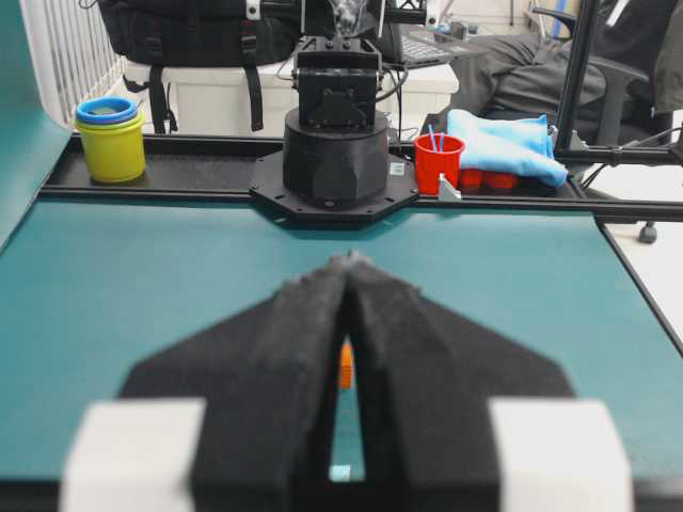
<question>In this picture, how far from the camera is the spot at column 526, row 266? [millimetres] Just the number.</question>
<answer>660</answer>
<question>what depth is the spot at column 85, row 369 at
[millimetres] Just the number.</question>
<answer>511</answer>
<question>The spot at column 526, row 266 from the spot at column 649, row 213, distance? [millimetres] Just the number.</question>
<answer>198</answer>
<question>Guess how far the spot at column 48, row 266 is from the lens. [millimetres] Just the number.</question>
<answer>638</answer>
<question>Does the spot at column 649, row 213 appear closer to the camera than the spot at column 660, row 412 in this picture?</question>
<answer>No.</answer>
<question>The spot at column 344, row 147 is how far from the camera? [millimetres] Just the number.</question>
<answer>666</answer>
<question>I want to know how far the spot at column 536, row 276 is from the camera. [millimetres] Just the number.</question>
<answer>644</answer>
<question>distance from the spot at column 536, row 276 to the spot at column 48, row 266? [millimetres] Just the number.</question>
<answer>461</answer>
